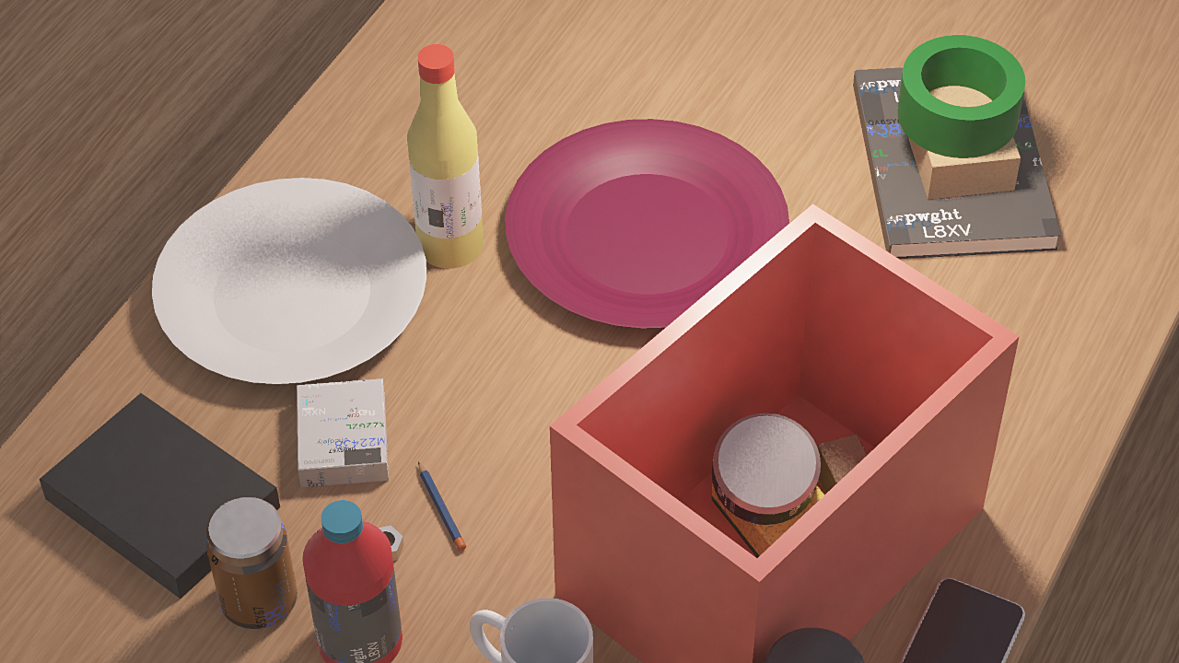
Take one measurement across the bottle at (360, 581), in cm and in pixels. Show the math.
Actual span ~ 6.5 cm
Edges: (308, 588), (394, 577)
Span in the image = sqrt((394 - 308)**2 + (588 - 577)**2) = 87 px
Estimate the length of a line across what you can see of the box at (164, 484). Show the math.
Actual span ~ 12.0 cm
Edges: (116, 550), (201, 436)
Span in the image = sqrt((201 - 116)**2 + (550 - 436)**2) = 142 px
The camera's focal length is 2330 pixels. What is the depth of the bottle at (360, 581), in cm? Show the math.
Distance from the camera = focal length * actual span / span in the image = 2330 * 6.5 / 87 = 174.1 cm
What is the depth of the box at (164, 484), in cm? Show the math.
Distance from the camera = focal length * actual span / span in the image = 2330 * 12.0 / 142 = 196.9 cm
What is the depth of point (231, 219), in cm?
210.4
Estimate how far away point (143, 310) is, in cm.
205.5
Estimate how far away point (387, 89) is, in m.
2.23
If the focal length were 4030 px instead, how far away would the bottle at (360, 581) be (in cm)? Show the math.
Distance from the camera = focal length * actual span / span in the image = 4030 * 6.5 / 87 = 301.1 cm
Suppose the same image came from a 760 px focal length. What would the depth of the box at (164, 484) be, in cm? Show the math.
Distance from the camera = focal length * actual span / span in the image = 760 * 12.0 / 142 = 64.2 cm
